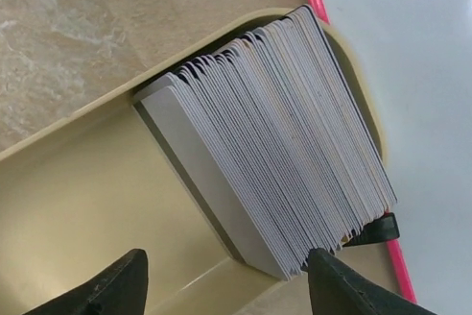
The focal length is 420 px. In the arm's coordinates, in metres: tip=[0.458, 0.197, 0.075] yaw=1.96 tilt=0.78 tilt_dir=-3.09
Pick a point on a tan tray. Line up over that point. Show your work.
Tan tray: at (78, 197)
Spot straight below the gripper: (192, 227)
Offset right in the image ≈ -0.051 m
Offset up in the image ≈ 0.016 m
Image right, in the arm's axes = (cos(yaw), sin(yaw)) = (cos(1.96), sin(1.96)) = (-0.379, 0.925)
Image up, in the arm's axes = (-sin(yaw), cos(yaw)) = (-0.925, -0.379)
Move = offset right · image right + offset up · image up = -0.051 · (-0.379, 0.925) + 0.016 · (-0.925, -0.379) = (0.005, -0.053) m
Target = tip + move = (0.458, 0.197) + (0.005, -0.053) = (0.463, 0.144) m
Length of the move = √(0.005² + (-0.053)²) = 0.053 m
Lined up already (within 0.02 m)? 0.053 ≥ 0.02, so no
